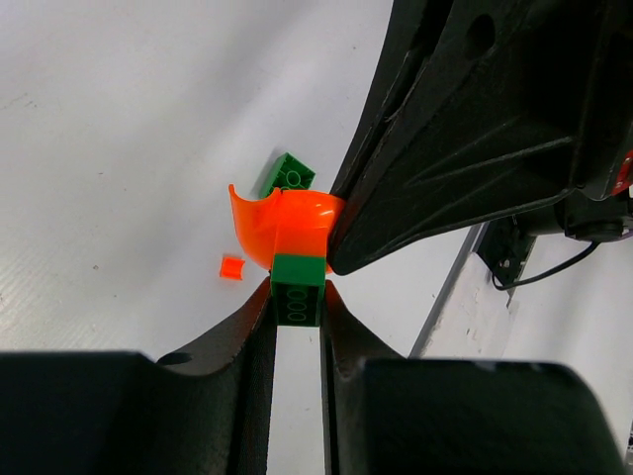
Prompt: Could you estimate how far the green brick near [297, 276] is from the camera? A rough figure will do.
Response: 12 cm

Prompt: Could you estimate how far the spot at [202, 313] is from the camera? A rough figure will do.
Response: 29 cm

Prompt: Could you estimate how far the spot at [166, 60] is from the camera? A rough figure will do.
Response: 29 cm

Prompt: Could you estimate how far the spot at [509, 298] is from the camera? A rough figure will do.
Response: 50 cm

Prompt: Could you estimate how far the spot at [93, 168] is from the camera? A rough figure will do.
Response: 26 cm

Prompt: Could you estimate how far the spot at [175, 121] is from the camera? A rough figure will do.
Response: 29 cm

